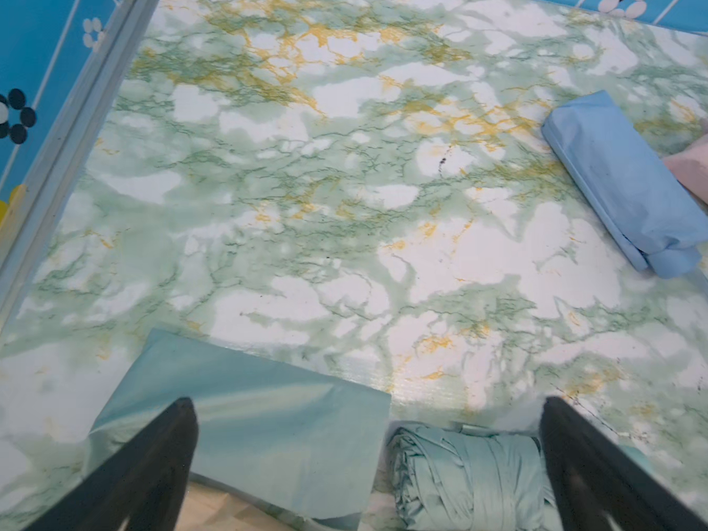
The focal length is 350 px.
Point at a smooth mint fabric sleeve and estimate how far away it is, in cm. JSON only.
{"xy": [293, 427], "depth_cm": 22.1}
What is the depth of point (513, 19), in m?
0.45
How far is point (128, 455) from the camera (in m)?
0.07
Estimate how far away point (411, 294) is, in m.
0.30
